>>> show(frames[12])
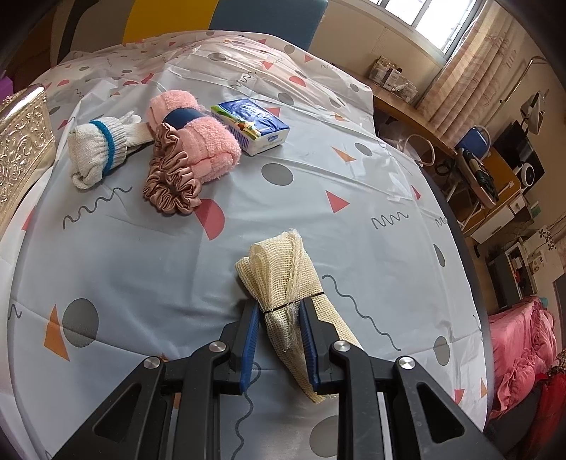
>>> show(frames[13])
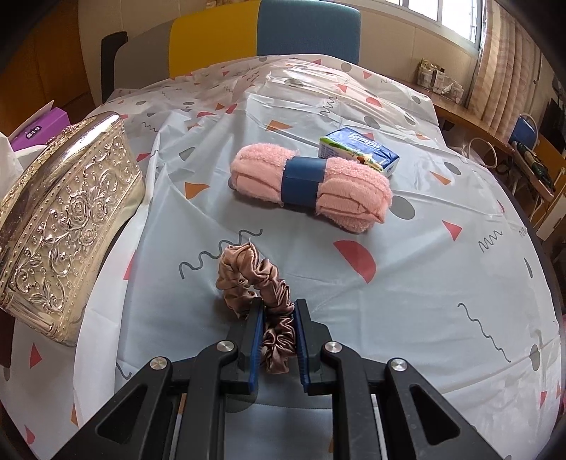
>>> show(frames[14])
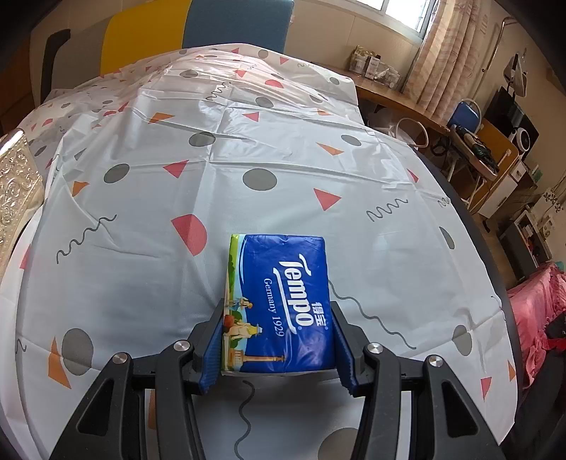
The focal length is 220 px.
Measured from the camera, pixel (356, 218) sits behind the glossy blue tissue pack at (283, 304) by 84 mm.
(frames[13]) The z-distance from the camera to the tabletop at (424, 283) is 134 mm.
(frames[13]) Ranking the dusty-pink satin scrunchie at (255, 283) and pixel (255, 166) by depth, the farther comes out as pixel (255, 166).
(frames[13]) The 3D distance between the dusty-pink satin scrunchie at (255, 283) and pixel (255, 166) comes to 96 mm.
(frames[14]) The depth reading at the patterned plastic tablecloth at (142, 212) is 147 mm.
